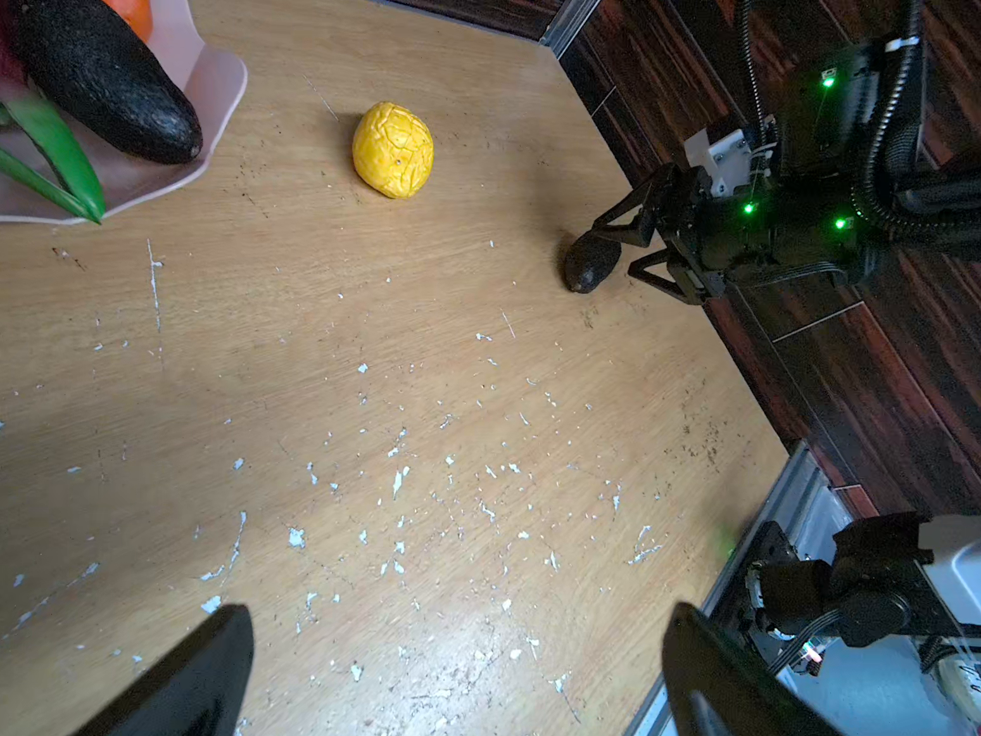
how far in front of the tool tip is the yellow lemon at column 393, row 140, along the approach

32.4 centimetres.

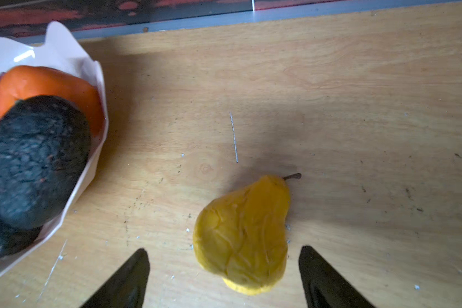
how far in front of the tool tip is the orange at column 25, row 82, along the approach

8.7 centimetres.

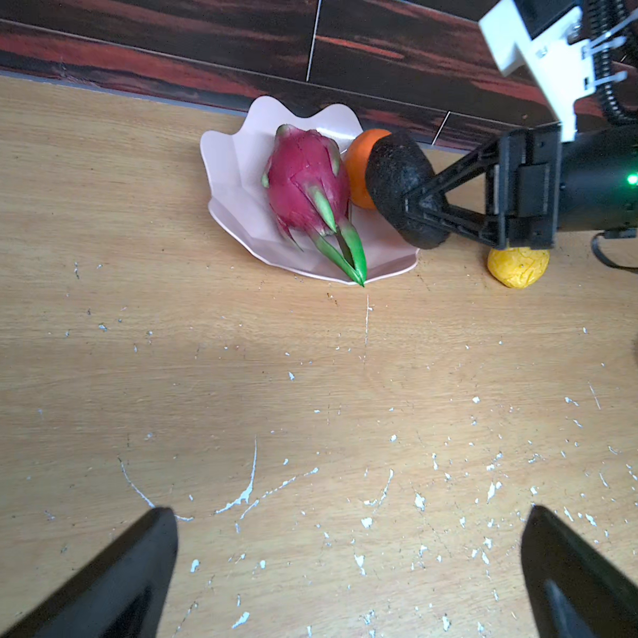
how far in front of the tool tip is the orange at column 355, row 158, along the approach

32.6 centimetres.

